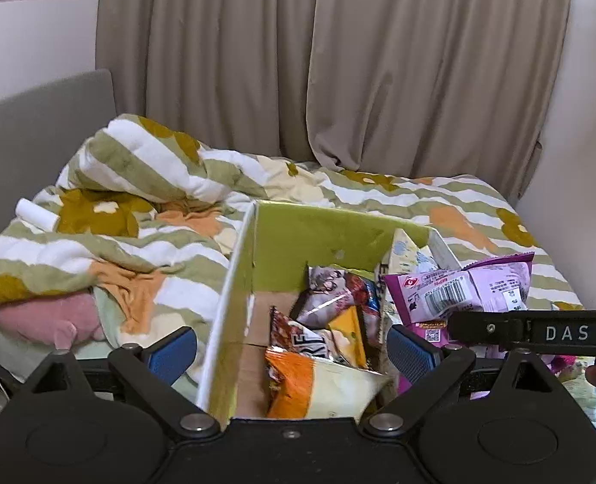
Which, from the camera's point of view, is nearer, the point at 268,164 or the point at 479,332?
the point at 479,332

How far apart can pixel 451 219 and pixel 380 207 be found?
0.26 metres

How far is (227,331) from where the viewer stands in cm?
25.2

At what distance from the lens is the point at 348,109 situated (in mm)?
1268

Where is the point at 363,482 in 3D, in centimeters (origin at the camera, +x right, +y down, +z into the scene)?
(1.2, 4.1, 4.3)

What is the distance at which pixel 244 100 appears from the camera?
1.31 metres

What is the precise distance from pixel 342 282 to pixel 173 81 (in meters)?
1.32

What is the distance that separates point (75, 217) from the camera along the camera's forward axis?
685 millimetres

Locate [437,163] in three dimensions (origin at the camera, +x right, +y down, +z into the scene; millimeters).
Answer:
(682, -389, 1430)

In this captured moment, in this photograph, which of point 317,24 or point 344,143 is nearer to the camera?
point 317,24

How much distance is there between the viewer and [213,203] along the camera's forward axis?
941 mm

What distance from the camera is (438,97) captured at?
126.8cm

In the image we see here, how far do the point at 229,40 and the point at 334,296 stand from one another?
1261mm

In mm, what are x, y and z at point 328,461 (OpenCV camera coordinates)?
(6, 40, 48)

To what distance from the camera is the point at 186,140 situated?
2.815 ft

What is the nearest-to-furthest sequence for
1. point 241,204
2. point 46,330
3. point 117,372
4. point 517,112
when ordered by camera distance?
1. point 117,372
2. point 46,330
3. point 241,204
4. point 517,112

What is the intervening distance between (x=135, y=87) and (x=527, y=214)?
2010mm

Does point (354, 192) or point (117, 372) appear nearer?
point (117, 372)

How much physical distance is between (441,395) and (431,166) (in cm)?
156.0

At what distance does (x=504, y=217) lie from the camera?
3.870ft

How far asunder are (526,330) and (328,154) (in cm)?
131.9

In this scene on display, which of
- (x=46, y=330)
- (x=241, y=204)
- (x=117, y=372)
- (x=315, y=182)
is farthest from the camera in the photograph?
(x=315, y=182)

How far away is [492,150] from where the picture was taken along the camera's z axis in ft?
4.51
